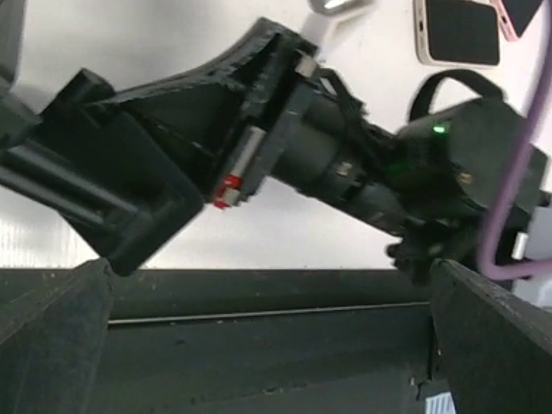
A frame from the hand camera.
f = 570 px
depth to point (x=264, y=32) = 29 centimetres
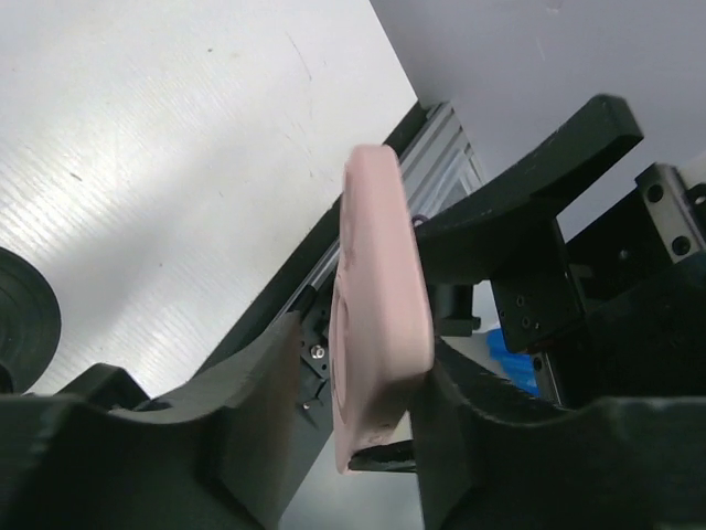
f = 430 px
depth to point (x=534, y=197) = 16 centimetres
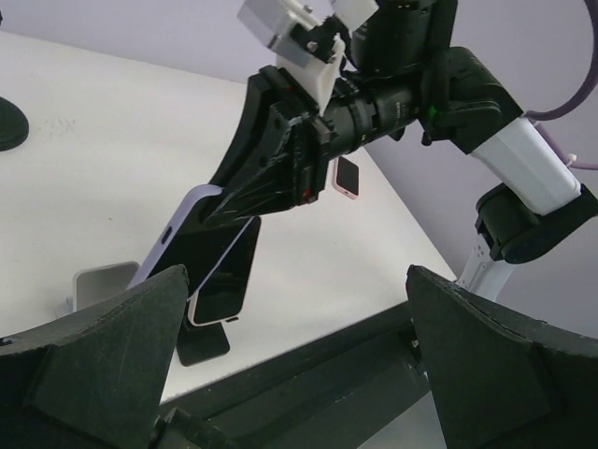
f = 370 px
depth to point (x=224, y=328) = 54 centimetres
